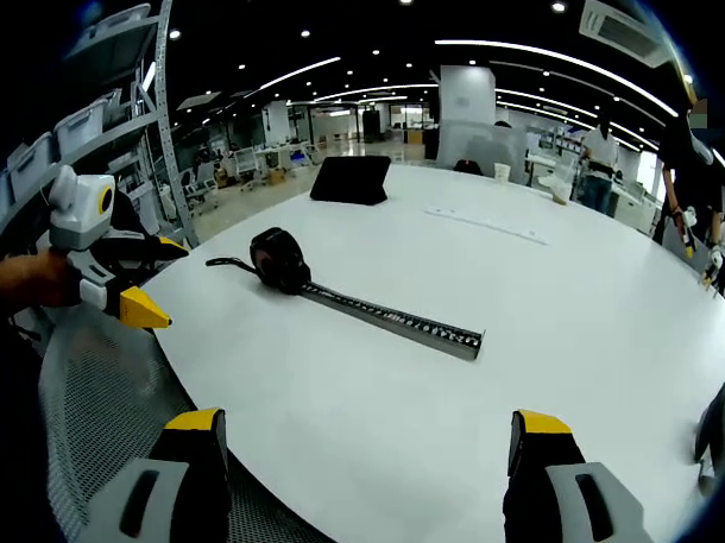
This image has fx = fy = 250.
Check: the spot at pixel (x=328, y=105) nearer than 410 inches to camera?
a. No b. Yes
b.
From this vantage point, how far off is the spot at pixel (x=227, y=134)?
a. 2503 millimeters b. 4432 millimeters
b.
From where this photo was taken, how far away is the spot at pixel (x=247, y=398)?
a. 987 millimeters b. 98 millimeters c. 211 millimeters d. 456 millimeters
c.
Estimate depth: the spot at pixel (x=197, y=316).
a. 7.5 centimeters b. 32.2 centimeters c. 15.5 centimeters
b.
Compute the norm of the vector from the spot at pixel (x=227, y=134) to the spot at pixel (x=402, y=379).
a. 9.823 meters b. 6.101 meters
b.
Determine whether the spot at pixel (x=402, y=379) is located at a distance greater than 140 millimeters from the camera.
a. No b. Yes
b.
